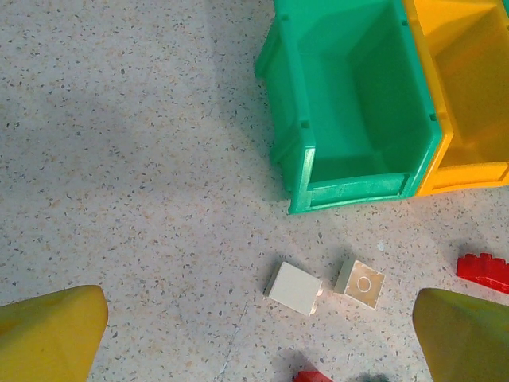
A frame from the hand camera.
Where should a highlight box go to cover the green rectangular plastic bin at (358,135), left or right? right
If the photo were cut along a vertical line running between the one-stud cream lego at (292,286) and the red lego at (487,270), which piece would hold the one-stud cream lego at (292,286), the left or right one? left
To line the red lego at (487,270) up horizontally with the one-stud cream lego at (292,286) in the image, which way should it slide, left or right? left
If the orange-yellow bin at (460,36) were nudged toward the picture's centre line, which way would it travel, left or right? left
